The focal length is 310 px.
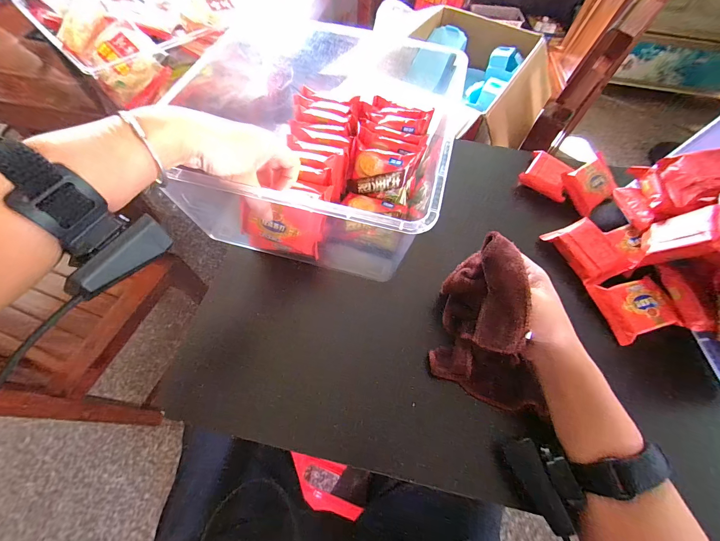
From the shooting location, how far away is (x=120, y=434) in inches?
37.72

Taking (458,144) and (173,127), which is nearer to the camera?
(173,127)

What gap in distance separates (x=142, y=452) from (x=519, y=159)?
126.7cm

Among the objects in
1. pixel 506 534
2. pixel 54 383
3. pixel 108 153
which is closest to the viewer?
pixel 108 153

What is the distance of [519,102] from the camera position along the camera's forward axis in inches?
29.31

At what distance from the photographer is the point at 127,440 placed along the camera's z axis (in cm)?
94.8

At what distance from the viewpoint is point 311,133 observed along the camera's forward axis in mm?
421

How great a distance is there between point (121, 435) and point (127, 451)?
5.8 centimetres

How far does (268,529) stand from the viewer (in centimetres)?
39.3

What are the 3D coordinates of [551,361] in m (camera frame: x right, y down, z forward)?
(0.171, 0.081, 0.274)

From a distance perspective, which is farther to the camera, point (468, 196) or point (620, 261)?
point (468, 196)

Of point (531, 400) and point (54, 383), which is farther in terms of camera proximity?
point (54, 383)

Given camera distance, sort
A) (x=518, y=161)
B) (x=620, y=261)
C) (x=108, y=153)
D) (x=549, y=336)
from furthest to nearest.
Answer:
(x=518, y=161), (x=620, y=261), (x=549, y=336), (x=108, y=153)

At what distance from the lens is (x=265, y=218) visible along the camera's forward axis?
332 millimetres

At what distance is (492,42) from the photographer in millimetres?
894

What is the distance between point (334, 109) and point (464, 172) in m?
0.260

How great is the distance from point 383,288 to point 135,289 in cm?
61.1

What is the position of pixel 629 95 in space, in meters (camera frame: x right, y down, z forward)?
(1.769, -1.147, 2.012)

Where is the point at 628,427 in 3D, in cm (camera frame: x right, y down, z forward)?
(21.4, 12.5, 24.4)

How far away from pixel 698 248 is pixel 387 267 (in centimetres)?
33.5

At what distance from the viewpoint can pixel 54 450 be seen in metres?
0.925

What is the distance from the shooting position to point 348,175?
43.1 centimetres

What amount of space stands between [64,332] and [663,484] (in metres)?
1.000
